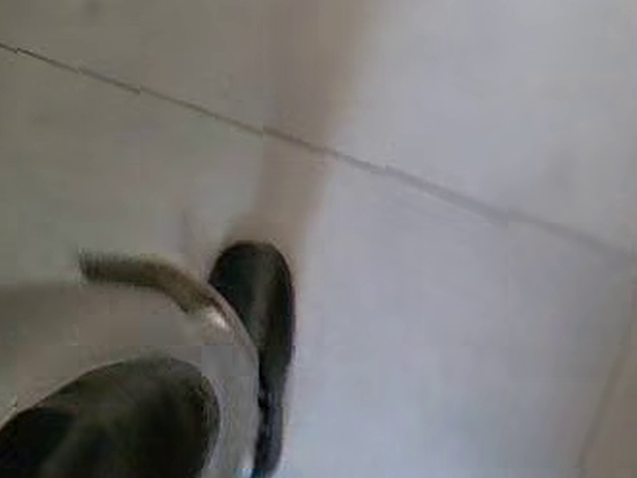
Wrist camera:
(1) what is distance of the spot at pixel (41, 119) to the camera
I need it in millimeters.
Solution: approximately 626 millimeters
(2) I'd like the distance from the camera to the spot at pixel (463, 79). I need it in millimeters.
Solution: approximately 611 millimeters
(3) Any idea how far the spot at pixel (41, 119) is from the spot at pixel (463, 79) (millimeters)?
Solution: approximately 329 millimeters
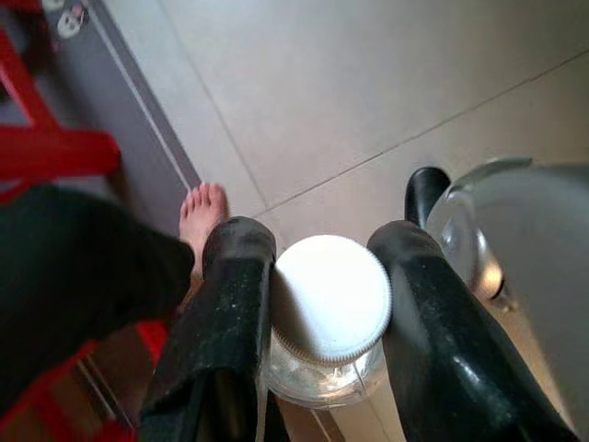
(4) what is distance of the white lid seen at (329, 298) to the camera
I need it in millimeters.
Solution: approximately 78 millimeters
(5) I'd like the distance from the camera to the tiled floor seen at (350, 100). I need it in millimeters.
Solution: approximately 602 millimeters
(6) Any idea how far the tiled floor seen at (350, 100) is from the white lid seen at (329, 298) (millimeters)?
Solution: approximately 567 millimeters
